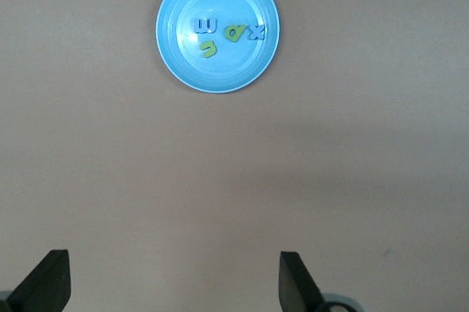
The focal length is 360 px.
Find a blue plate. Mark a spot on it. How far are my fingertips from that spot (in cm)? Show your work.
Where the fingertips would meet: at (174, 271), depth ≈ 16.4 cm
Blue plate: at (217, 18), depth ≈ 58.6 cm
Forward = object depth - fingertip depth = 58.6 - 16.4 = 42.2 cm
Right of the fingertips ≈ 4.4 cm
Down from the fingertips ≈ -25.7 cm
Distance = √(forward² + right² + down²) = √(42.2² + 4.4² + (-25.7)²) = 49.6 cm
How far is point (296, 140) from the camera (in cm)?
62.2
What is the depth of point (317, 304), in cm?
11.4
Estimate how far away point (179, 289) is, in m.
0.68
